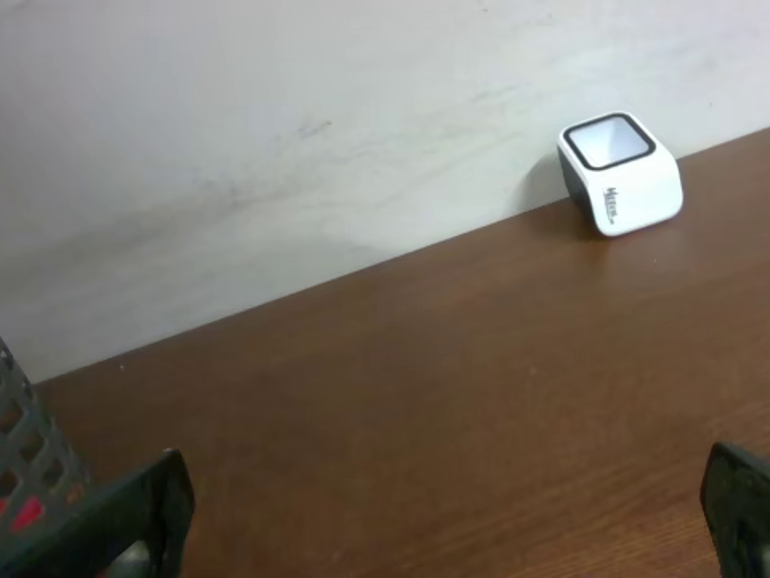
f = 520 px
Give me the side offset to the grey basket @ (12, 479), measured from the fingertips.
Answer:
25.3 cm to the left.
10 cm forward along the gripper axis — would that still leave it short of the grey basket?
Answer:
Yes.
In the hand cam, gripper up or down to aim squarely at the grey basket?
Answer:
Down.
